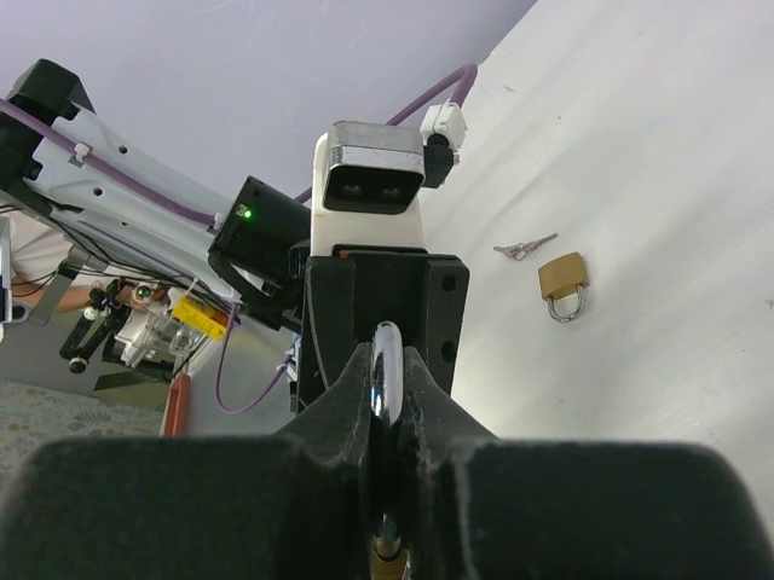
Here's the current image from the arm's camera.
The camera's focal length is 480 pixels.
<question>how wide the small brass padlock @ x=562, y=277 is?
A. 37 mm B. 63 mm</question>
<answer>A</answer>
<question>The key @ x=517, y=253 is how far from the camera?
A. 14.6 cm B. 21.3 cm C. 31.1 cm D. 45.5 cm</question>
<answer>D</answer>
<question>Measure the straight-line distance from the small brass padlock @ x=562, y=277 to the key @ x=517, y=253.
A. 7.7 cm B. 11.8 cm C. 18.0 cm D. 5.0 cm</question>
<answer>A</answer>
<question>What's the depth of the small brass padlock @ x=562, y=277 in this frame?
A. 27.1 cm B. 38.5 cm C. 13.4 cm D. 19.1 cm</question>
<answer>B</answer>
